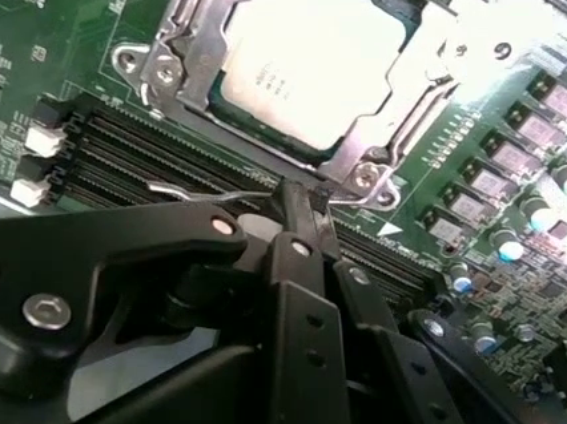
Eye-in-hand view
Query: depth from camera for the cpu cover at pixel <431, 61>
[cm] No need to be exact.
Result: 15 centimetres
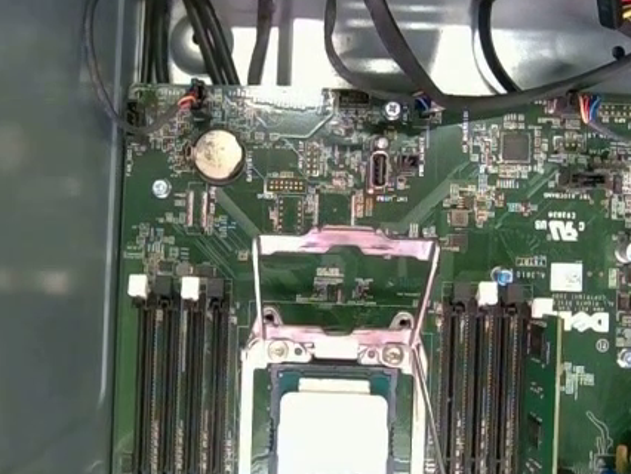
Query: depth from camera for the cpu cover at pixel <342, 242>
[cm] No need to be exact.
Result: 24 centimetres
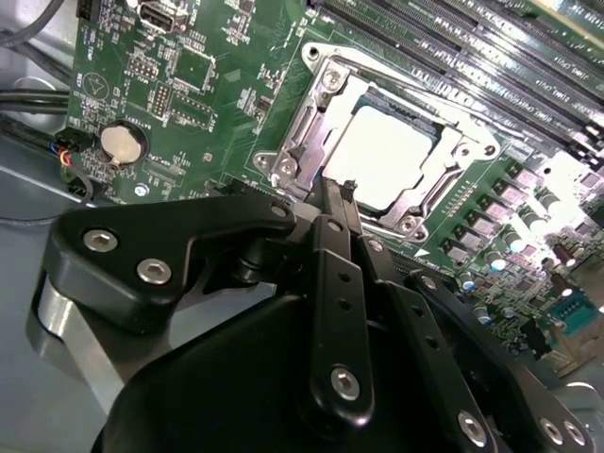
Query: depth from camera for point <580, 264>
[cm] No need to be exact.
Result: 21 centimetres
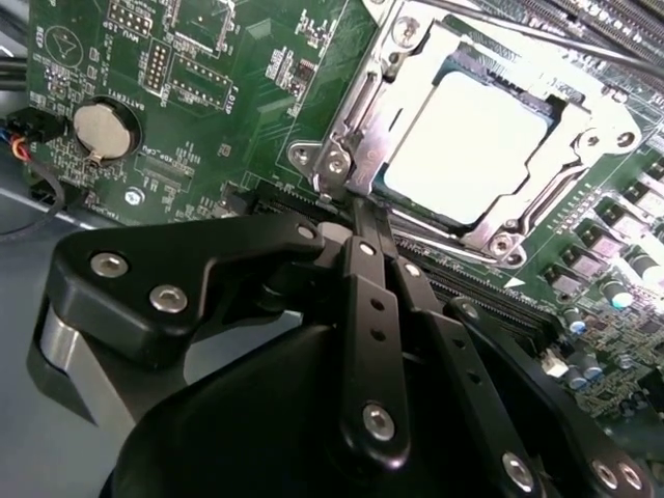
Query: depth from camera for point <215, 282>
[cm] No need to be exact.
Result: 9 centimetres
